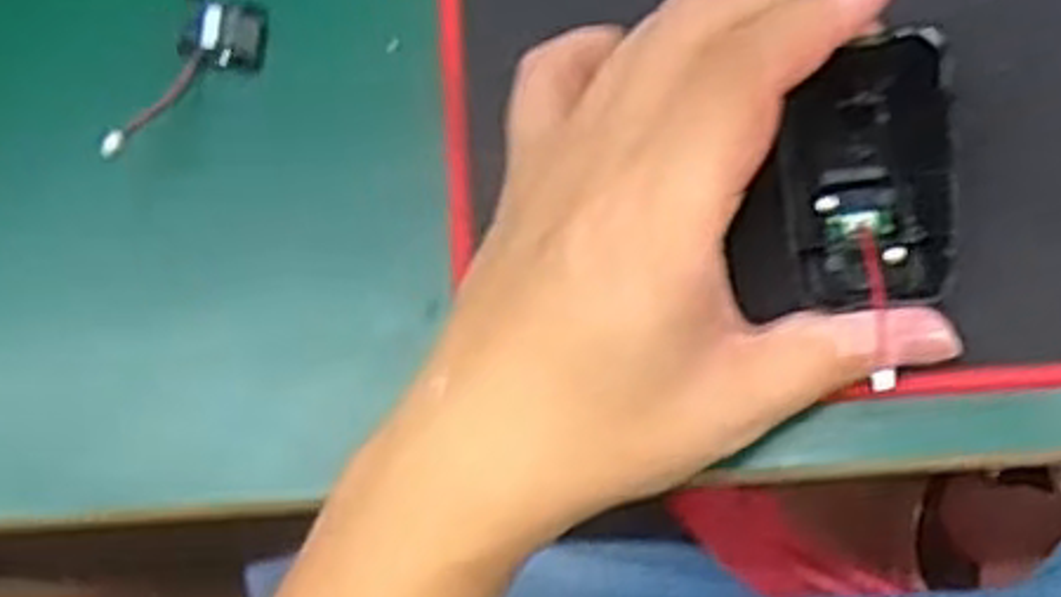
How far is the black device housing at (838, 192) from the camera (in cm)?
36.7
